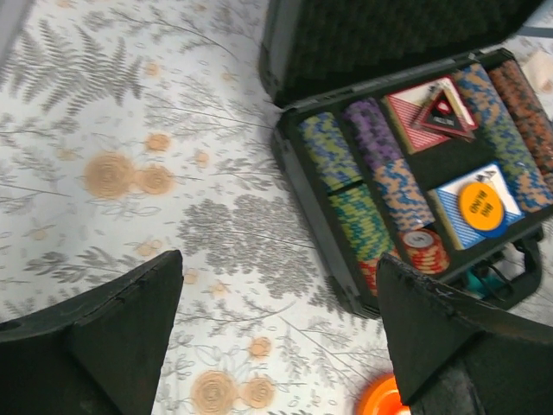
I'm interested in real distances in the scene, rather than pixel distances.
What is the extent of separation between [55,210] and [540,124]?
512mm

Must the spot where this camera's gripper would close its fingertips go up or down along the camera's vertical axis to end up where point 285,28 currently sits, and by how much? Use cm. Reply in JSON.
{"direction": "up", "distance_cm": 15.3}

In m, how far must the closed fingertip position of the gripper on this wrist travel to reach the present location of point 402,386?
0.064

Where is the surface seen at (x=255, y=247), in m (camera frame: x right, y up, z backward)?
(-0.021, -0.040, -0.368)

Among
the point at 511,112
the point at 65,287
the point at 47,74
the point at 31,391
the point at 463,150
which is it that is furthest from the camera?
the point at 511,112

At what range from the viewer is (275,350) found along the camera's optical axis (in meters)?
0.349

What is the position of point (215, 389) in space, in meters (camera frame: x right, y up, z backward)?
(-0.054, -0.162, -0.328)

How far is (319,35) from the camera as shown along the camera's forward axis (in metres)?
0.299

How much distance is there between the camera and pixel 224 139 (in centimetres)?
38.7

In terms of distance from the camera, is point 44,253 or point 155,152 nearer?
point 44,253

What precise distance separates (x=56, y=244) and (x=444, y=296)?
0.330m

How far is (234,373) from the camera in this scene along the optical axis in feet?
1.100

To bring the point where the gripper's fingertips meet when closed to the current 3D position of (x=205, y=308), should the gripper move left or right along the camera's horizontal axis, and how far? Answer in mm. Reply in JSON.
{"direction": "left", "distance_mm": 66}

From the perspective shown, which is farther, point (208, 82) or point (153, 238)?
point (208, 82)

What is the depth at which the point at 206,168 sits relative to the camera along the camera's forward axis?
0.375 m

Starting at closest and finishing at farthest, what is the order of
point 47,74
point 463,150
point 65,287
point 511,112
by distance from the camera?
point 65,287
point 47,74
point 463,150
point 511,112

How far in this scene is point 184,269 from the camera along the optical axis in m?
0.346

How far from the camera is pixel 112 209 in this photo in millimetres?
343

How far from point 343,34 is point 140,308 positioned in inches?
11.66

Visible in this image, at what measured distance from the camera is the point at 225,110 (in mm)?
395

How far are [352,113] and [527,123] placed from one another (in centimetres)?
22.0

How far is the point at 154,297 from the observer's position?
0.114 meters

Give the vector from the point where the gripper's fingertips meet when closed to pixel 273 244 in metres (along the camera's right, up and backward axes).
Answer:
(-0.003, -0.017, -0.224)

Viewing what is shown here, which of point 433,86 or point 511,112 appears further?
point 511,112

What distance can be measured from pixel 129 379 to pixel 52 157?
0.309 m

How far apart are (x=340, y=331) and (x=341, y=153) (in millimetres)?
176

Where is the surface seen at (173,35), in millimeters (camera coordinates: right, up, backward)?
(-111, 184, -401)
